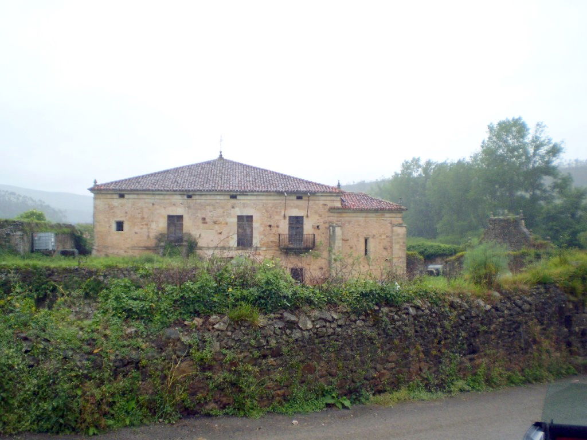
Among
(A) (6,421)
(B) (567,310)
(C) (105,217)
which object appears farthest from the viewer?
(C) (105,217)

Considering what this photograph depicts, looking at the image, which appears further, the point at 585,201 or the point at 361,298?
the point at 585,201

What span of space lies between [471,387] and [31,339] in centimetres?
741

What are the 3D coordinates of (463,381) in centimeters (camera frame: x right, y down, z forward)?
(321, 305, 760)

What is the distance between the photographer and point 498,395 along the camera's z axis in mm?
7465

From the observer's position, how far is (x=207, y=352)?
19.4ft

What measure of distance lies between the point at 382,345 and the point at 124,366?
418cm

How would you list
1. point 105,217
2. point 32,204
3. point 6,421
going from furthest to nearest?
point 32,204 → point 105,217 → point 6,421

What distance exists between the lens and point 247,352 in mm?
6145

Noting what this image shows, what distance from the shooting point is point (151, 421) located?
215 inches

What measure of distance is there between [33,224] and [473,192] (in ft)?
121

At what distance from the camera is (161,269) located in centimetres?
730

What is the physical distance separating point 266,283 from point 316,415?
2.17 m

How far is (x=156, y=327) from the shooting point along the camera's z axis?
5984 millimetres

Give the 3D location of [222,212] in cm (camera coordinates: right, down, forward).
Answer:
(-421, -46, 2375)

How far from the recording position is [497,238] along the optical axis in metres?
25.0

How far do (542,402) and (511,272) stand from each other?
3.82 meters

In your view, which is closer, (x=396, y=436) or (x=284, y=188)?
(x=396, y=436)

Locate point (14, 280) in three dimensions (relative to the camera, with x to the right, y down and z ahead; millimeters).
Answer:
(-5682, 1230, 8188)

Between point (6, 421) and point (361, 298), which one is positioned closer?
point (6, 421)

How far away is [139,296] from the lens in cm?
642

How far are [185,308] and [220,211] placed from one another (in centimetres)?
1768

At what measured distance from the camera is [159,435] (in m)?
5.27
